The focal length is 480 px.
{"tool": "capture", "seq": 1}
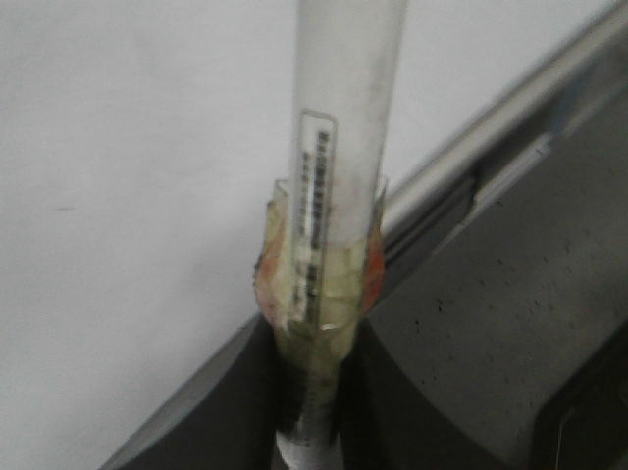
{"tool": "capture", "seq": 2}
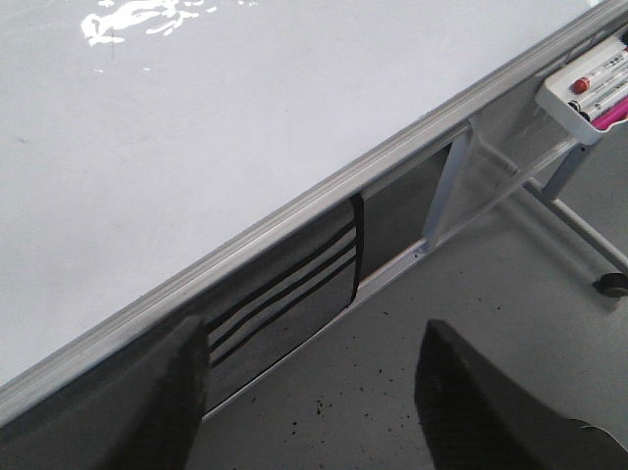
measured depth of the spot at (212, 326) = 0.423m
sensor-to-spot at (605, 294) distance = 1.136m
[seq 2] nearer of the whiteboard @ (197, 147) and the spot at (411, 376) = the whiteboard @ (197, 147)
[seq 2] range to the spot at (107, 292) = 0.266m
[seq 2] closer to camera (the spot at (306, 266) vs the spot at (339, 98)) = the spot at (339, 98)
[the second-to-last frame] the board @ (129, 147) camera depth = 0.179m
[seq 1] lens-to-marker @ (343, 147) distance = 0.069m
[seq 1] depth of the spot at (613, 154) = 1.006m
